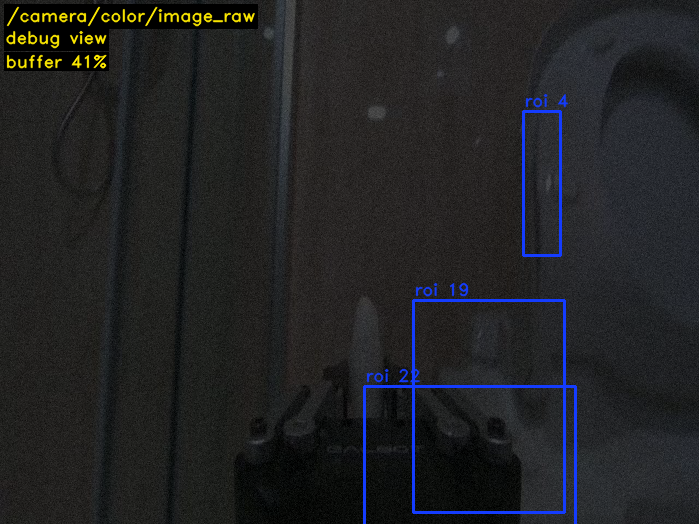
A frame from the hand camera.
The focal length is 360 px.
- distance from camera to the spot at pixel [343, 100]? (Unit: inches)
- around 32.7 inches
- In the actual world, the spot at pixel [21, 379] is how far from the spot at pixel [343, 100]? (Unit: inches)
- around 35.2 inches
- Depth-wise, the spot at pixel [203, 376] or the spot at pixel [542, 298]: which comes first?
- the spot at pixel [542, 298]
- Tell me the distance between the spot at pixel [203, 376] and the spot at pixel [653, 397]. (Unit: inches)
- around 25.7 inches
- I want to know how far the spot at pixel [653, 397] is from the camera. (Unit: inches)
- around 17.2 inches
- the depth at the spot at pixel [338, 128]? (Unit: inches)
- around 32.3 inches
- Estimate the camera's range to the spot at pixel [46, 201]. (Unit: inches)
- around 33.6 inches
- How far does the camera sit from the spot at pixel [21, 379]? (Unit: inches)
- around 32.2 inches
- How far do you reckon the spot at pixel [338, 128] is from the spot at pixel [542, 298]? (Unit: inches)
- around 21.5 inches
